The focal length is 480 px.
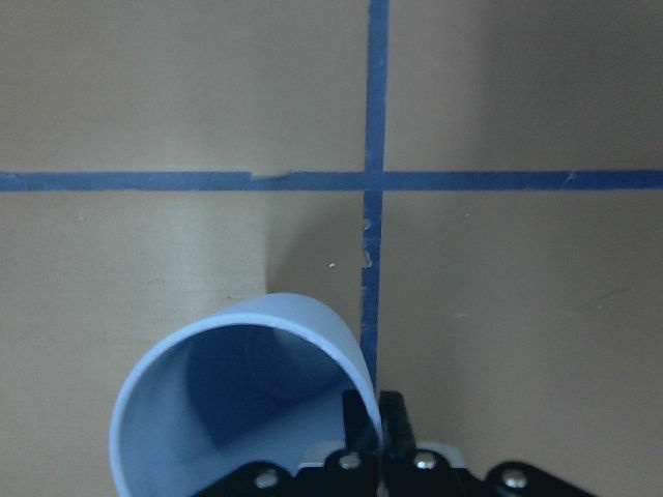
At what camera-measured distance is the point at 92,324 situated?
27.5 cm

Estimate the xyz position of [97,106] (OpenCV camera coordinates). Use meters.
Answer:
(-0.121, -0.074, 0.245)

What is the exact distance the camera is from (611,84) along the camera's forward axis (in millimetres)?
236

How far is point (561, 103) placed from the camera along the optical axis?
9.40 inches

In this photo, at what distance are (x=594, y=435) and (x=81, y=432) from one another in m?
0.308

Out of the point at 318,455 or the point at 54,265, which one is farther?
the point at 54,265

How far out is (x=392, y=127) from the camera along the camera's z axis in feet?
0.801

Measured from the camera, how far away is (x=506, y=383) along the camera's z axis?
277mm

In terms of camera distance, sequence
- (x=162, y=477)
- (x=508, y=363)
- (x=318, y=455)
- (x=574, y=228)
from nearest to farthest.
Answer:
(x=318, y=455)
(x=162, y=477)
(x=574, y=228)
(x=508, y=363)

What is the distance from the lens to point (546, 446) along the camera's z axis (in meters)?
0.286

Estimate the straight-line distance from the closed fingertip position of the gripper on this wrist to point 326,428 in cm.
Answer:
6.2

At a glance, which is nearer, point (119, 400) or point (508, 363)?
point (119, 400)

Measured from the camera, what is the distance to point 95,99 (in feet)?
0.802

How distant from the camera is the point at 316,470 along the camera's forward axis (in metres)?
0.116

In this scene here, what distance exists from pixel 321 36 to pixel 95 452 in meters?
0.277

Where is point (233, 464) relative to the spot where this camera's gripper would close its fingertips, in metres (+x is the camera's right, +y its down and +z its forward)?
(-0.050, 0.023, 0.021)

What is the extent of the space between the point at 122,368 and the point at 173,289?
0.060 meters

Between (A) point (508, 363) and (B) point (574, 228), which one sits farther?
(A) point (508, 363)

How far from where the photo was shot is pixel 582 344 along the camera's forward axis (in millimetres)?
270

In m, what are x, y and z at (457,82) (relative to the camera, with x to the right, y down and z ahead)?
(0.061, -0.083, 0.238)

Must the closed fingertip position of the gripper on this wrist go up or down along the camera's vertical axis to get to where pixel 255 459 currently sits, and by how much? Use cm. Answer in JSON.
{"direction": "down", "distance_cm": 2.5}

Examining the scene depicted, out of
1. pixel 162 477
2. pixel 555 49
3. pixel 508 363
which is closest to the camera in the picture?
pixel 162 477

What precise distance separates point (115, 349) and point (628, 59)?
1.025 ft

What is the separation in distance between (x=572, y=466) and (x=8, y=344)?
342 millimetres

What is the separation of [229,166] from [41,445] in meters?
0.213

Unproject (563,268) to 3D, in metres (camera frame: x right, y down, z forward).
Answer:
(0.123, 0.010, 0.259)

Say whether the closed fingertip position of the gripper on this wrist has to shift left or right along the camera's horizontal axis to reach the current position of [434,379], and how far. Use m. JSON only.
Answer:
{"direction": "right", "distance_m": 0.045}
